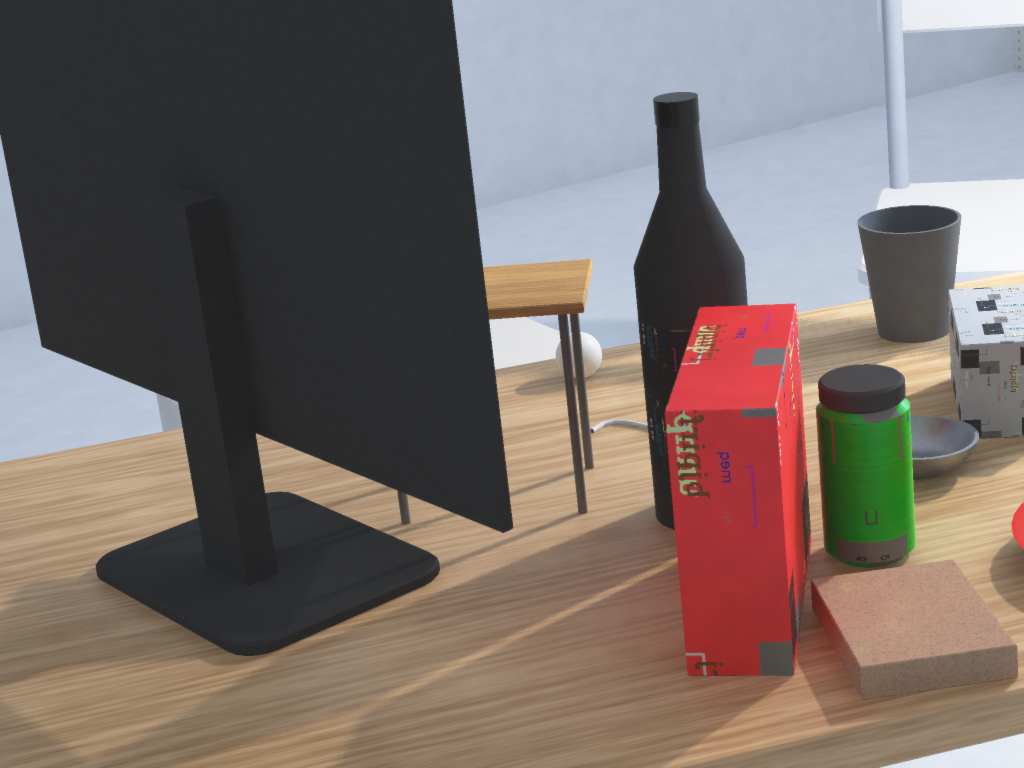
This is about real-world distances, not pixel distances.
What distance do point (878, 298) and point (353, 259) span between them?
2.187 feet

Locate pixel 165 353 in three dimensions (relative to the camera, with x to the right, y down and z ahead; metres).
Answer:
(-0.246, -0.022, 1.451)

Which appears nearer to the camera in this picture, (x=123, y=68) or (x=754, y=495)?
(x=754, y=495)

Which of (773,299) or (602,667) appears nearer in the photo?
(602,667)

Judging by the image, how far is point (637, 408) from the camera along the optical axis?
5.474ft

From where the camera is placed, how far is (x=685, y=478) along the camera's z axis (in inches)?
46.73

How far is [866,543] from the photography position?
1.334m

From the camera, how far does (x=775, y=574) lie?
1198 mm

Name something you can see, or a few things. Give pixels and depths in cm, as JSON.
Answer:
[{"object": "box", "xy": [740, 490], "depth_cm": 118.3}]

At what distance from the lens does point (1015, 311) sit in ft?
5.131

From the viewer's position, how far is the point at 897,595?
49.44 inches

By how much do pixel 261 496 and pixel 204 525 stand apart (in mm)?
59

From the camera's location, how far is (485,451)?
3.839 feet

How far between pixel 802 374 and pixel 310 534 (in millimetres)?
466

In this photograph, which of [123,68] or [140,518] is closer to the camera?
[123,68]

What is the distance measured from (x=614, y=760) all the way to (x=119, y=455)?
683 millimetres

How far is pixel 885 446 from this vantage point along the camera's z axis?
1.312 metres

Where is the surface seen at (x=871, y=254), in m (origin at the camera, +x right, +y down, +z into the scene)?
(0.305, -0.110, 1.730)
